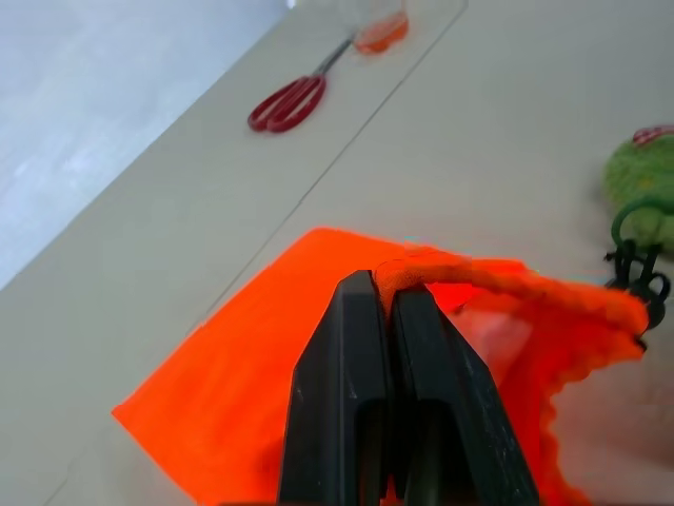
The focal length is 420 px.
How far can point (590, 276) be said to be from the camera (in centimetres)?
17.5

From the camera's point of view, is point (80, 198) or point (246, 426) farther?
point (80, 198)

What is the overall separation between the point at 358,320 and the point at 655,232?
0.149 m

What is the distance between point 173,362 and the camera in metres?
0.221

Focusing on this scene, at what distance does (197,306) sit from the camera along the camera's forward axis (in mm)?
301

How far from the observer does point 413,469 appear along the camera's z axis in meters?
0.063

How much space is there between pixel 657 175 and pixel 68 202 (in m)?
0.649

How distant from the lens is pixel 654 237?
0.159 m

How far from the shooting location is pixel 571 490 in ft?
0.420

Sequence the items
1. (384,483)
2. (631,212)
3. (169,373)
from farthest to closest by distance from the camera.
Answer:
(169,373)
(631,212)
(384,483)

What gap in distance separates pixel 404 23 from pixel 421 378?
440 mm

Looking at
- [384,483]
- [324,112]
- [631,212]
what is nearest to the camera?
[384,483]

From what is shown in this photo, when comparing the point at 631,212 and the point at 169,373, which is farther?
the point at 169,373

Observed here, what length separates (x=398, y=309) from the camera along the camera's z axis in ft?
0.247

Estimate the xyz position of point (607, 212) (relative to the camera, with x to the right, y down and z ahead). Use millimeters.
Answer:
(123, -19, 189)

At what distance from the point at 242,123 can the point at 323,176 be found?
0.664ft

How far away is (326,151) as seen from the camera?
13.87 inches

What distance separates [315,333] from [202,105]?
595mm

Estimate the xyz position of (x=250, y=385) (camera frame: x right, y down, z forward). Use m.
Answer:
(-0.038, 0.057, 0.181)

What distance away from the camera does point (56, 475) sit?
26.0 cm

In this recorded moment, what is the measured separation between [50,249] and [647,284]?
0.618 meters

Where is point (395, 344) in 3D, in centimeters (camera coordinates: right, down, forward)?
(1.0, 1.5, 7.1)

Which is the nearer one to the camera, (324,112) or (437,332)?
(437,332)
